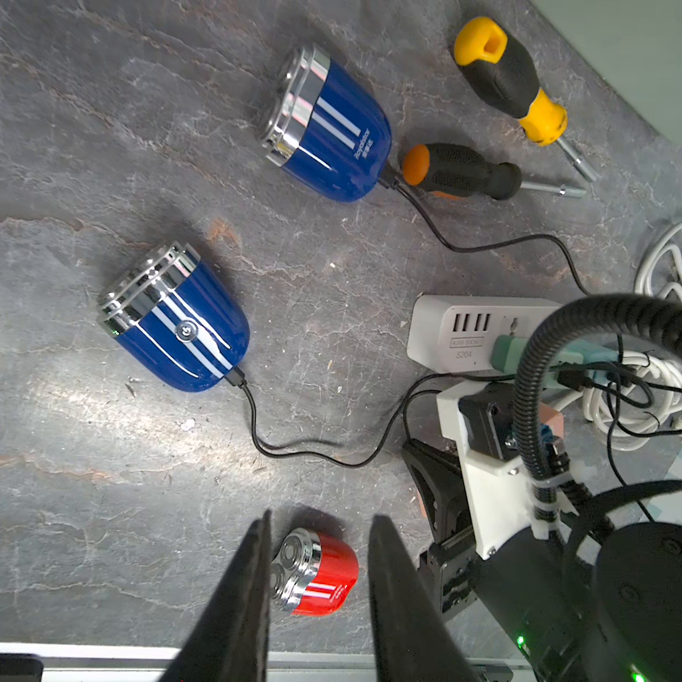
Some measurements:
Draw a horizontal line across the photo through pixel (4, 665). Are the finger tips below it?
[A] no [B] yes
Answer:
[A] no
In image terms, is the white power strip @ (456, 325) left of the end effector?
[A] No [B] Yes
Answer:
[A] No
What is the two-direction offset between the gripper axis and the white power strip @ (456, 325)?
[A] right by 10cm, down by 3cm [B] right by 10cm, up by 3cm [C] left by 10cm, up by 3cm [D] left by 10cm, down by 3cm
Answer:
[A] right by 10cm, down by 3cm
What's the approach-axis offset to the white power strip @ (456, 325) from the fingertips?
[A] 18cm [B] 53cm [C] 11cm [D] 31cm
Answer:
[A] 18cm
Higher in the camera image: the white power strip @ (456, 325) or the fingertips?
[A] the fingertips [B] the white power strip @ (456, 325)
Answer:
[B] the white power strip @ (456, 325)
